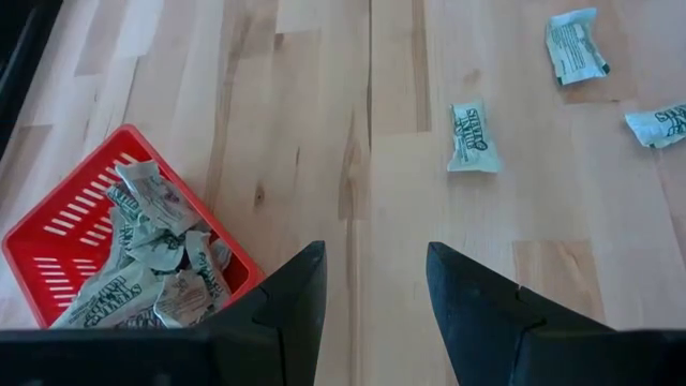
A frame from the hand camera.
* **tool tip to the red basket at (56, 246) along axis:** 12 cm.
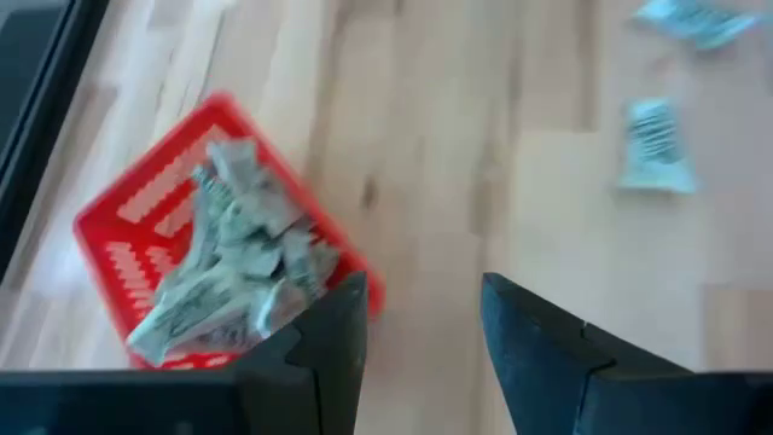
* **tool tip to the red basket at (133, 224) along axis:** 12 cm.
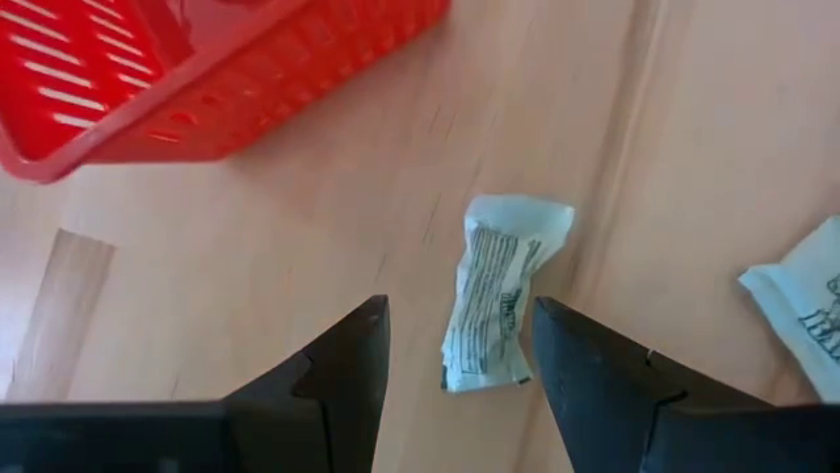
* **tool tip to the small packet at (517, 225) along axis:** 2 cm.
